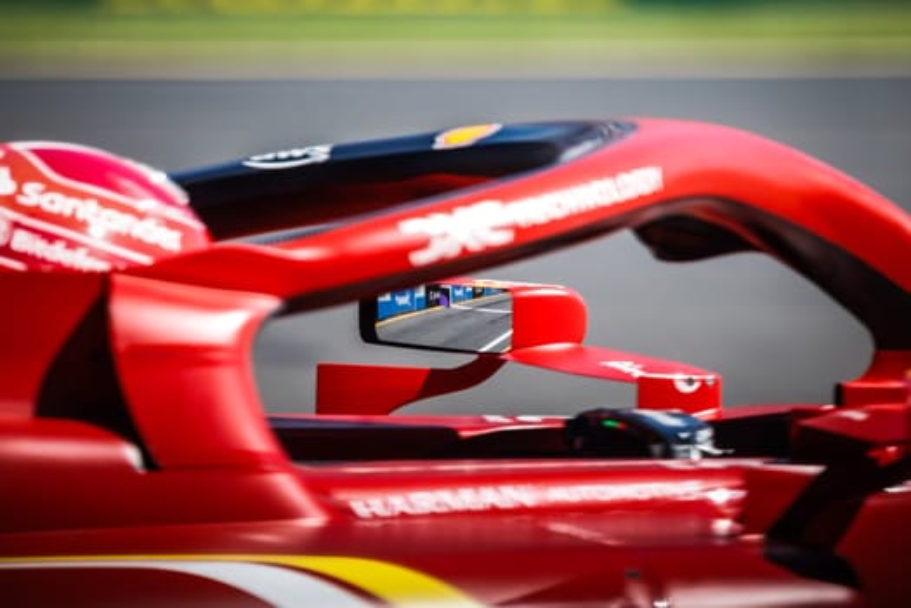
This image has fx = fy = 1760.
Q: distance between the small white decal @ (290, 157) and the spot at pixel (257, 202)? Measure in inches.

Close to 2.0 in.

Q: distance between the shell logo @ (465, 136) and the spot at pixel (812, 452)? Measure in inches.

Close to 15.6 in.

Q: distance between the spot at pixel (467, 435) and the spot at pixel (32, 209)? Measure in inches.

Close to 18.5 in.

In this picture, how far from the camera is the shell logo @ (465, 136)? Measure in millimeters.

The camera is 1516 mm from the shell logo @ (465, 136).

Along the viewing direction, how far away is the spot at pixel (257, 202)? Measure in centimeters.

It's about 151.9 cm away.

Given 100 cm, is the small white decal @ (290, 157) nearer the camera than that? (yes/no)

No.

